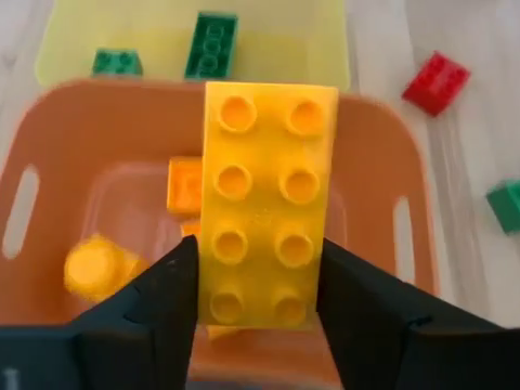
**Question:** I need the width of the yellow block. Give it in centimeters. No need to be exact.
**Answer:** Approximately 3cm.

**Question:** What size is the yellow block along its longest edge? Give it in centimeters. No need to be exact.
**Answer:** Roughly 6cm.

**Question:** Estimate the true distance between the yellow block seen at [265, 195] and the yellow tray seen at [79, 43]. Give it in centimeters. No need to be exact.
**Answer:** About 27cm apart.

